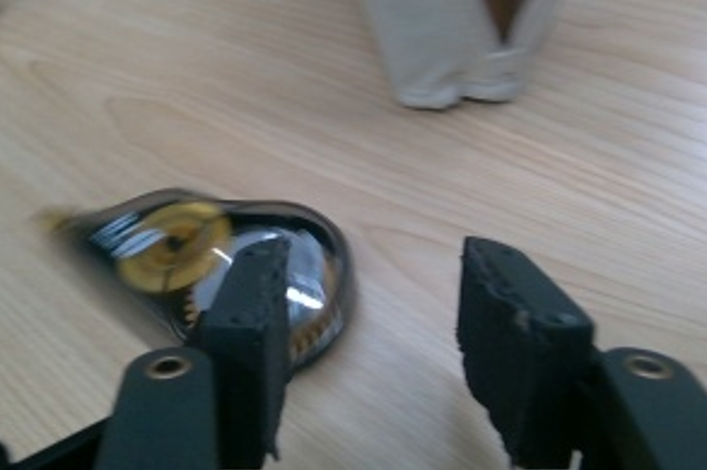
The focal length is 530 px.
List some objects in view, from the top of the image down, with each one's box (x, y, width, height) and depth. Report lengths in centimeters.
- black plastic part: [456, 239, 140, 231], 8.5 cm
- black plastic part: [188, 239, 102, 231], 8.2 cm

